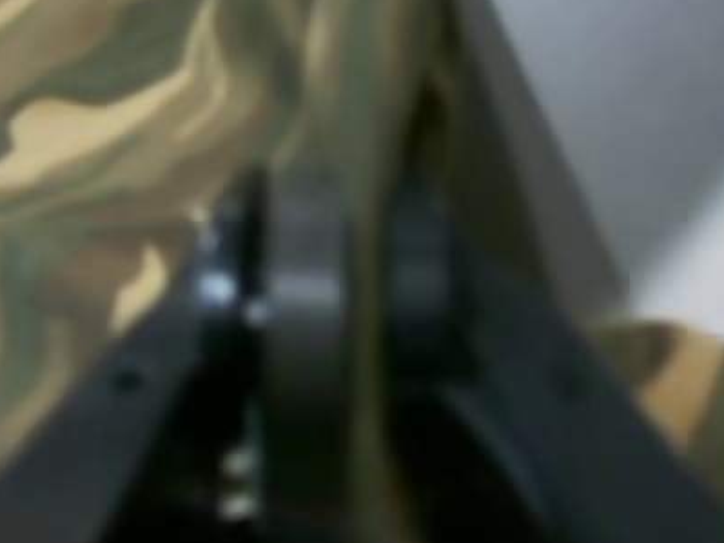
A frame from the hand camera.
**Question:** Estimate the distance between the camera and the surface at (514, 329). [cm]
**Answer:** 9.2 cm from the camera.

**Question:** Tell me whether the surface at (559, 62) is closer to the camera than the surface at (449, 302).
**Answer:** No

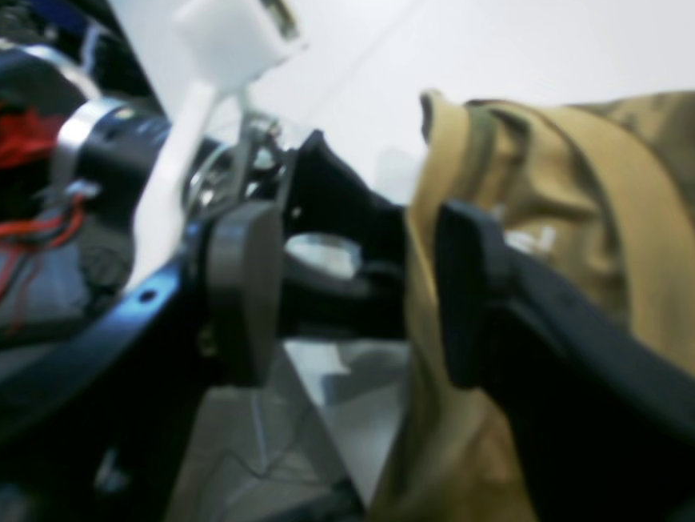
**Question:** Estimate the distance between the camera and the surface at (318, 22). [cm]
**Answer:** 30.5 cm from the camera.

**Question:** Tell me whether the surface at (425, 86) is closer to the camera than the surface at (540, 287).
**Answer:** No

